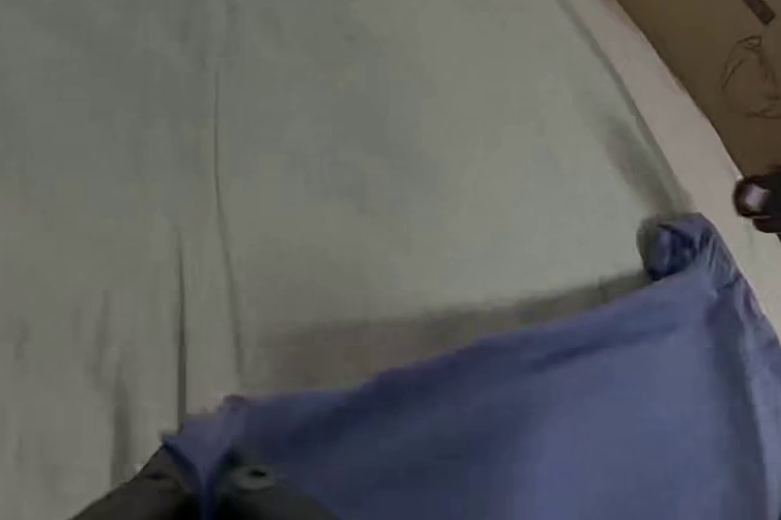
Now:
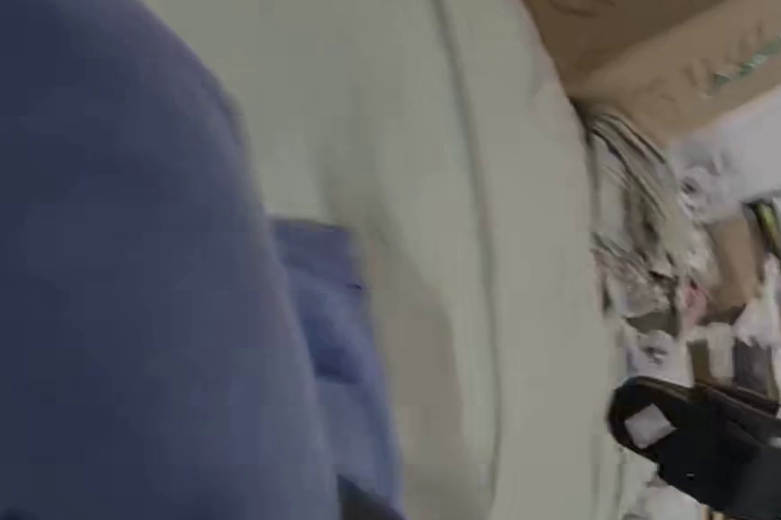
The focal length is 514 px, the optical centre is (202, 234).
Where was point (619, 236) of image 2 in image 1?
out of view
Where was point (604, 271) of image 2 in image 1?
out of view
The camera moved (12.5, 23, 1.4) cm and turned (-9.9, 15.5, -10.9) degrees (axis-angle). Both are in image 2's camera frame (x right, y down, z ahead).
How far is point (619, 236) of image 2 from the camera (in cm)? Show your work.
Same point in image 1: out of view, so can't triangulate
Depth ~ 58.3 cm
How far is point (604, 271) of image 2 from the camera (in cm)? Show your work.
Same point in image 1: out of view, so can't triangulate
Depth ~ 54.0 cm
